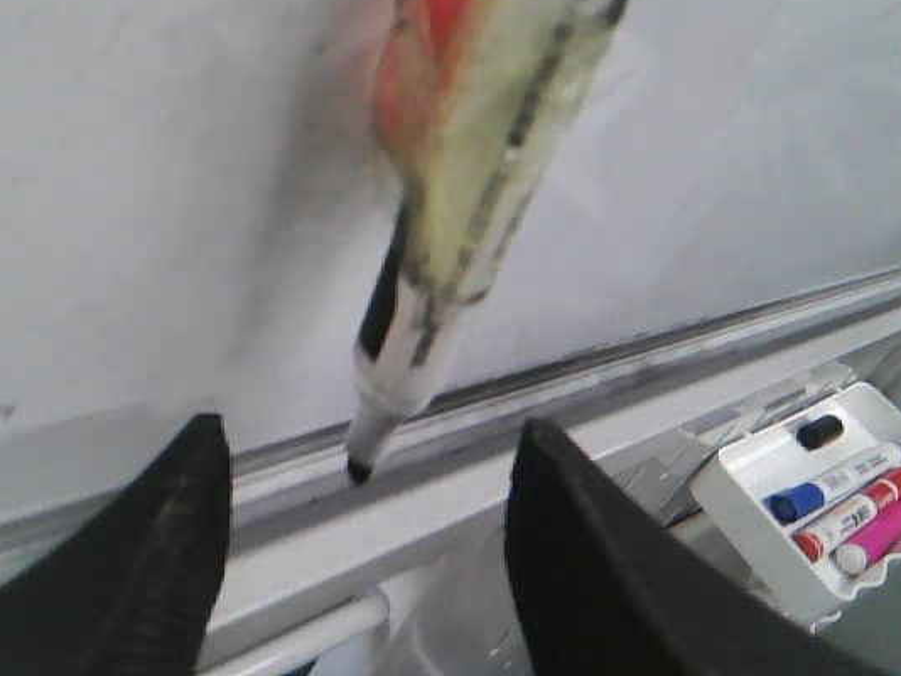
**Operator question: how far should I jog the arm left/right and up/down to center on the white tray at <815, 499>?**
Right 242 millimetres; down 221 millimetres.

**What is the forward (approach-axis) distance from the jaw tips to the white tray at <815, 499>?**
276 millimetres.

